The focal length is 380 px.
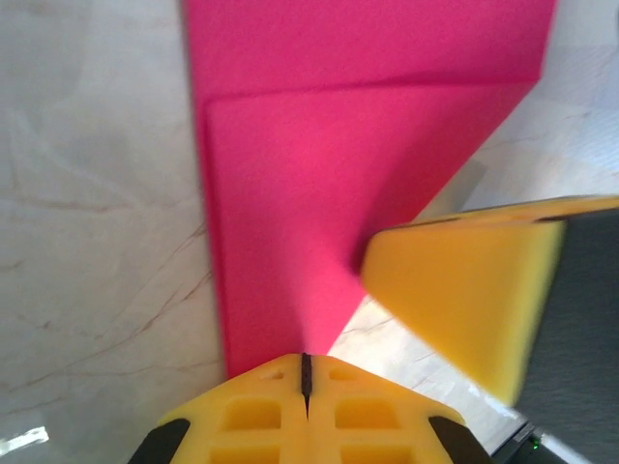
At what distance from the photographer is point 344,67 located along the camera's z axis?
6.9 centimetres

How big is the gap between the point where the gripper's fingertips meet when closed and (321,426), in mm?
32

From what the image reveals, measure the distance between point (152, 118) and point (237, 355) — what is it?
5.1 cm

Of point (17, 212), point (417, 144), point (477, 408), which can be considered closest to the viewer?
point (17, 212)

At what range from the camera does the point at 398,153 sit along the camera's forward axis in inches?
3.45

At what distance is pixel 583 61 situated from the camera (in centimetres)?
13.5

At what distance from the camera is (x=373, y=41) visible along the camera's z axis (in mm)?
70

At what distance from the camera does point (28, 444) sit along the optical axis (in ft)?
0.198

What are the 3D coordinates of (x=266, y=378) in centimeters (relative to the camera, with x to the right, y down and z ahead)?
(-0.8, 3.0, 7.7)

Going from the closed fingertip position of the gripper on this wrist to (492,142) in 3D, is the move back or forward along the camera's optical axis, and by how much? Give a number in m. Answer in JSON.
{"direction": "forward", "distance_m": 0.024}

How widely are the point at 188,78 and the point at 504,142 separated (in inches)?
4.18

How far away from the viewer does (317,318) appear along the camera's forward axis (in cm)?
9.1

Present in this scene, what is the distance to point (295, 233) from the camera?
0.251 feet

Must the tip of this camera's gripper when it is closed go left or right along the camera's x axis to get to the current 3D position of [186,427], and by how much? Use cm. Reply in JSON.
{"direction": "left", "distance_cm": 2.0}

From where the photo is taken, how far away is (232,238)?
0.068 m

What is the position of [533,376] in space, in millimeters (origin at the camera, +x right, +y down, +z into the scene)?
(41, 26, 67)

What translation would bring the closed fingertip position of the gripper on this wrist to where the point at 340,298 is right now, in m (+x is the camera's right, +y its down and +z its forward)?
(0.008, -0.019, 0.001)

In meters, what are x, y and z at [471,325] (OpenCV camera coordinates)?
(0.032, 0.018, 0.072)

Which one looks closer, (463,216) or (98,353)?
(98,353)

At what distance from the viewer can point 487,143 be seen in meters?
0.115

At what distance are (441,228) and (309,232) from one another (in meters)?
0.028

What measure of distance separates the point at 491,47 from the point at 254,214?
0.251 ft

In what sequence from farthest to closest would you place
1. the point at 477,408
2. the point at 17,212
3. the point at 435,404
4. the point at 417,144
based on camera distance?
the point at 477,408 → the point at 417,144 → the point at 435,404 → the point at 17,212

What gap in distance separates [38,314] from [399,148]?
7.5 cm

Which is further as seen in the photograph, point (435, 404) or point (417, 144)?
point (417, 144)

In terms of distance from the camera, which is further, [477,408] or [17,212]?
[477,408]

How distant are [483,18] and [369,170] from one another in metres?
0.047
